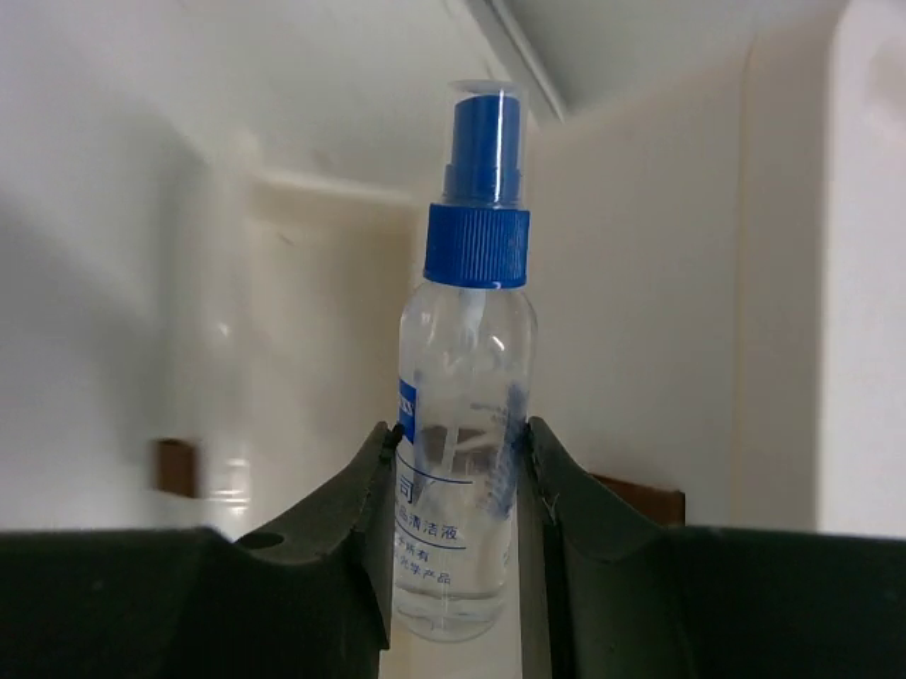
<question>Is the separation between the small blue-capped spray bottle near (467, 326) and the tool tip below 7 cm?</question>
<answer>Yes</answer>
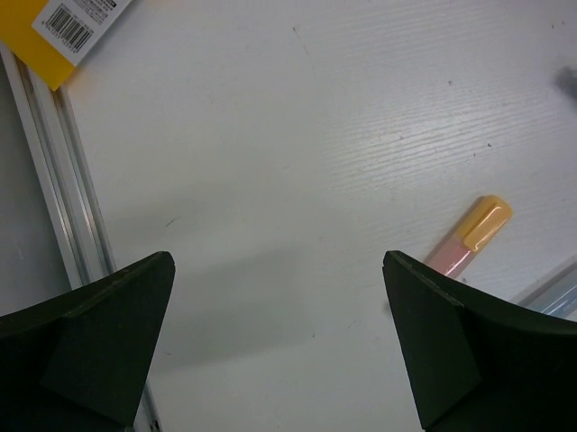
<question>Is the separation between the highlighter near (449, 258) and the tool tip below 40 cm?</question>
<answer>Yes</answer>
